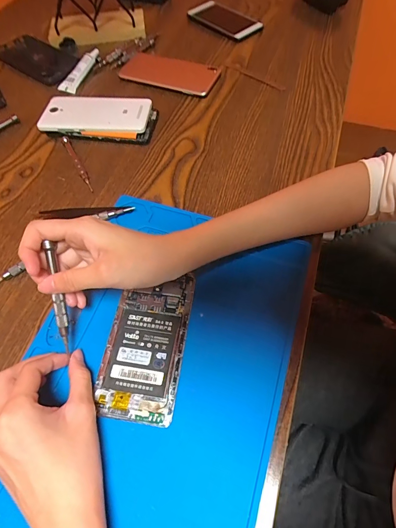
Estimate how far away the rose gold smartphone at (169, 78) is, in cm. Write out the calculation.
Edges: (126, 62), (215, 83)
Actual size parallel to the image plane ≈ 14.4 cm
Size in pixels = √((215 − 126)² + (83 − 62)²) = 91 px
Focal length ≈ 310 px
Depth = focal length × actual size ÷ size in pixels = 310 × 14.4 ÷ 91 = 49.1 cm
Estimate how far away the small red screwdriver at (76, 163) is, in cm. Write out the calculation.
Edges: (63, 136), (92, 192)
Actual size parallel to the image plane ≈ 8.2 cm
Size in pixels = √((92 − 63)² + (192 − 136)²) = 63 px
Depth = focal length × actual size ÷ size in pixels = 310 × 8.2 ÷ 63 = 40.3 cm
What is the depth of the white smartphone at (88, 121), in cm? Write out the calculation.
Edges: (40, 116), (153, 120)
Actual size parallel to the image plane ≈ 16.2 cm
Size in pixels = √((153 − 40)² + (120 − 116)²) = 113 px
Depth = focal length × actual size ÷ size in pixels = 310 × 16.2 ÷ 113 = 44.4 cm
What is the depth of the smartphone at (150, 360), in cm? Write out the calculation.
Edges: (190, 273), (163, 427)
Actual size parallel to the image plane ≈ 14.4 cm
Size in pixels = √((190 − 163)² + (427 − 273)²) = 156 px
Depth = focal length × actual size ÷ size in pixels = 310 × 14.4 ÷ 156 = 28.6 cm
